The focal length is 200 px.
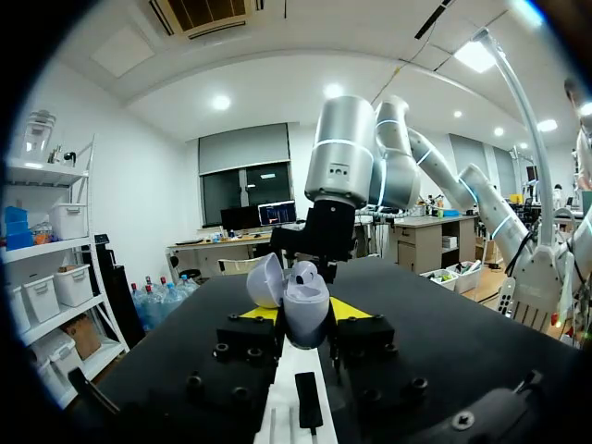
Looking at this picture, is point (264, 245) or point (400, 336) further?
point (264, 245)

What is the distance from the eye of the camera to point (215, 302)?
45.4 cm

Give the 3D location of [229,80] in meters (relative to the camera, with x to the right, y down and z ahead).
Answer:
(-0.792, -1.527, 1.520)

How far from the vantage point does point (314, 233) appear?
256mm

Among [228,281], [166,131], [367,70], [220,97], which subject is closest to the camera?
[228,281]

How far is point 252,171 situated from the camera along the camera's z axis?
294.3 centimetres

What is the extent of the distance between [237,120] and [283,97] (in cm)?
83.9

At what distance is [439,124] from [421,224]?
99.52 inches

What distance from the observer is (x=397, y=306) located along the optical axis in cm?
34.1

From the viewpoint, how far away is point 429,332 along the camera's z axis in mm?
232

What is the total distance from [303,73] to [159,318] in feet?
9.143

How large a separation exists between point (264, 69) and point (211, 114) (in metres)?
1.063

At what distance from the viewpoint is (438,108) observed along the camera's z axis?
2.088 meters

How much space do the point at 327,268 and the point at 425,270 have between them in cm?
182.6

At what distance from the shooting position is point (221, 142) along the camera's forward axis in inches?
110.76

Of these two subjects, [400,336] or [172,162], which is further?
[172,162]

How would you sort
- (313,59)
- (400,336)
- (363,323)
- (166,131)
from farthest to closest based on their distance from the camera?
1. (166,131)
2. (313,59)
3. (400,336)
4. (363,323)

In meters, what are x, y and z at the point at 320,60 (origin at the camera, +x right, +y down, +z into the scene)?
(0.153, -1.639, 1.412)

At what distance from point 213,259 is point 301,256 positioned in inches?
111.12

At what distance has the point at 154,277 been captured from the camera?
178.4cm

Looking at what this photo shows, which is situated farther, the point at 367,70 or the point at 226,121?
the point at 226,121

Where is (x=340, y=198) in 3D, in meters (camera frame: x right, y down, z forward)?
(0.048, -0.037, 0.256)

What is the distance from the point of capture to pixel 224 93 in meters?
1.736
